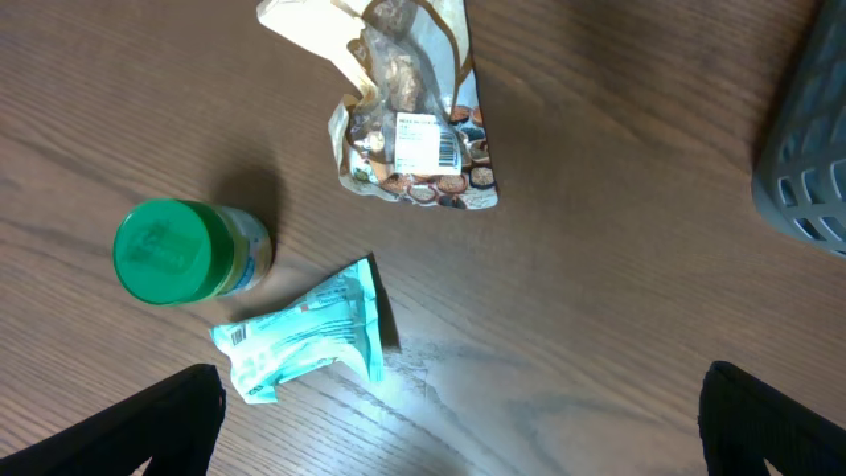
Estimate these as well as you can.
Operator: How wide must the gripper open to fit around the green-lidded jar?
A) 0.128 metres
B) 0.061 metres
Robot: B)
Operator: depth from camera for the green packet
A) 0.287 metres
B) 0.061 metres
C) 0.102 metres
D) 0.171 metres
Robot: A)
